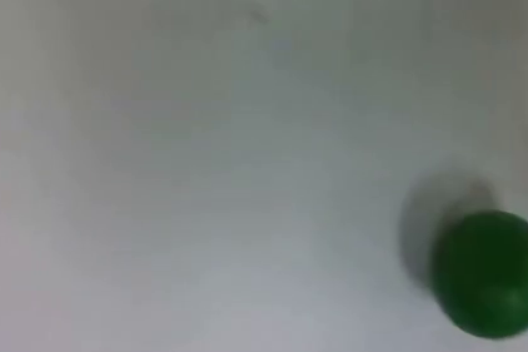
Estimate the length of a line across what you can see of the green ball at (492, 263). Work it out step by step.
True size ≈ 4.2 cm
Edges: (492, 211), (492, 338)
Size in the image = 338 − 211 = 127 px
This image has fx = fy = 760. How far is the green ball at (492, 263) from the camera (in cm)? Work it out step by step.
Depth = focal length × true size ÷ size in the image = 760 × 4.2 ÷ 127 = 25.1 cm
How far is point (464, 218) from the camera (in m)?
0.271
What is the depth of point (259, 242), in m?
0.254
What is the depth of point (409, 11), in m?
0.265
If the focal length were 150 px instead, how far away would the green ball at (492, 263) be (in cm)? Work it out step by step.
Depth = focal length × true size ÷ size in the image = 150 × 4.2 ÷ 127 = 5.0 cm
